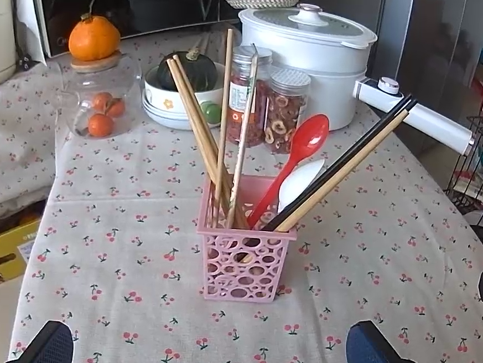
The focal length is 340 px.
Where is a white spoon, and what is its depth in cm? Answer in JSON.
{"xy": [300, 184], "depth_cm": 25.5}
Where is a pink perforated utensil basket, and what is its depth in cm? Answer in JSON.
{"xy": [247, 262], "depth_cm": 28.9}
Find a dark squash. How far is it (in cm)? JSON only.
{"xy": [202, 74], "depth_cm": 50.9}
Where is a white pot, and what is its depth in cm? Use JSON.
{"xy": [305, 60], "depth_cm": 44.3}
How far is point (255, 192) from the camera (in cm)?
31.7
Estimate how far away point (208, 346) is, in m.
0.297
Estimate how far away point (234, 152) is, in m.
0.510
